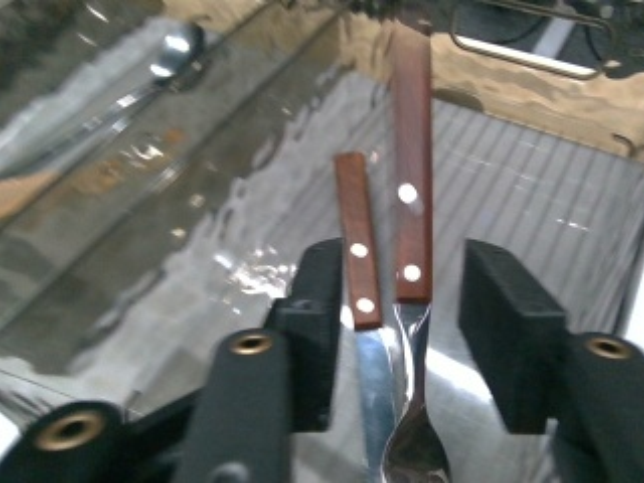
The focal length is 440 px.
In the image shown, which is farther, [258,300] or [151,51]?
[151,51]

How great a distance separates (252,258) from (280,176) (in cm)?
5.1

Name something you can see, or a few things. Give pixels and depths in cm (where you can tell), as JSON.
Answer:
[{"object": "wooden-handled knife", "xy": [357, 250], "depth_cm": 20.9}, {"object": "wooden-handled fork", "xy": [413, 182]}]

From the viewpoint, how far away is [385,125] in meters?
0.264

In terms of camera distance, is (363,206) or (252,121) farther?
(252,121)

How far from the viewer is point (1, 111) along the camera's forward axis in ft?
0.995

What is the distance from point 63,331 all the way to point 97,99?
0.629 ft

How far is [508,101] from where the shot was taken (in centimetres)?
24.8

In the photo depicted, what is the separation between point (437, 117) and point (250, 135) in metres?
0.112

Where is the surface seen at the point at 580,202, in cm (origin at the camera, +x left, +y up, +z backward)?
(-13.2, 2.0, -21.3)

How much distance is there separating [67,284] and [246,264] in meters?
0.076

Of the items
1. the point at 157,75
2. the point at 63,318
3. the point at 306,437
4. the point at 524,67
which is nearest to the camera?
the point at 306,437

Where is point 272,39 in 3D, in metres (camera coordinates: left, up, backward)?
(0.025, 0.105, -0.229)

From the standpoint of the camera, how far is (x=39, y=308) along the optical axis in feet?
0.508

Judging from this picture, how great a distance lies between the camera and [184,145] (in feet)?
0.697

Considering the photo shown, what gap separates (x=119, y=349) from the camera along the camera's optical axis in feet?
0.700

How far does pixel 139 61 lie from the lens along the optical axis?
0.342m

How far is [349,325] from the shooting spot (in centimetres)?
19.7
